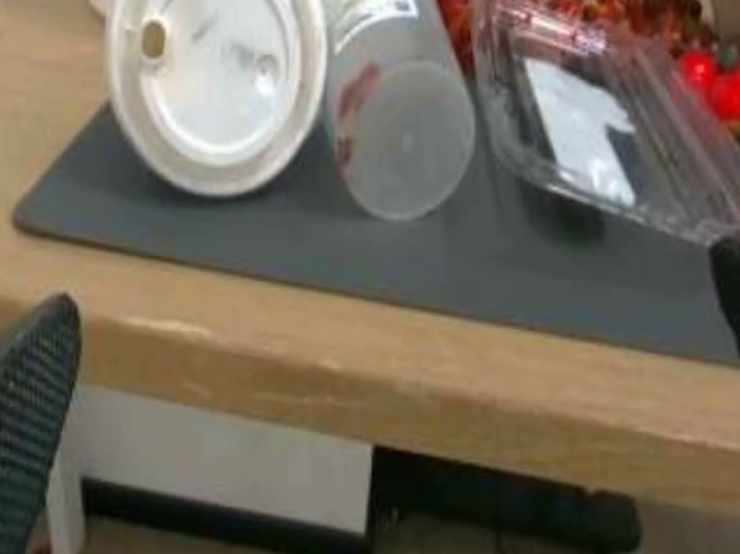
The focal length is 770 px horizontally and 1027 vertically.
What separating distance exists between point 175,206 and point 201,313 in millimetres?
58

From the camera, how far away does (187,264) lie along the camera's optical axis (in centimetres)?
26.6

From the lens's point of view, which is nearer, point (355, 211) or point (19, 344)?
point (19, 344)

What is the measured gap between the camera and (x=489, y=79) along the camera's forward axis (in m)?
0.34

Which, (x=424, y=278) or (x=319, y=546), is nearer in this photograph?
(x=424, y=278)

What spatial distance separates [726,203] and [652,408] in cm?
9.2

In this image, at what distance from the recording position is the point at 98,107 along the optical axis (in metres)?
0.36

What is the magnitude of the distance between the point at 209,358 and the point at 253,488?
2.906 ft

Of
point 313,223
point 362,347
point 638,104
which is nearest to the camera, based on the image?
point 362,347

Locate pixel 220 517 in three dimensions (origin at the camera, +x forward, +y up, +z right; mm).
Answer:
(1107, -260, -213)

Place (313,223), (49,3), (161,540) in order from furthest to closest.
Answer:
(161,540), (49,3), (313,223)

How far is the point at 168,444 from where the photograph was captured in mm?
1073

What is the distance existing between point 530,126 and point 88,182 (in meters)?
0.18

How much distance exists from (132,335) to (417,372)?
3.53 inches

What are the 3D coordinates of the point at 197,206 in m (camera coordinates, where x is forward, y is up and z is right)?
(0.294, 0.020, -0.066)

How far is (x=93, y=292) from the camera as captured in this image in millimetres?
247

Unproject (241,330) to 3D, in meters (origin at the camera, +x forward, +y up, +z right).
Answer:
(0.242, -0.013, -0.040)

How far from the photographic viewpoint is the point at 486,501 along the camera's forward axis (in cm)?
116.3

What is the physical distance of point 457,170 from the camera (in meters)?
0.30

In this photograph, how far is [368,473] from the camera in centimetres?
107.0

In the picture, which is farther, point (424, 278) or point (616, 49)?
point (616, 49)

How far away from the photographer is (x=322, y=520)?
1107 mm

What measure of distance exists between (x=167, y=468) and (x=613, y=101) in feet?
2.81
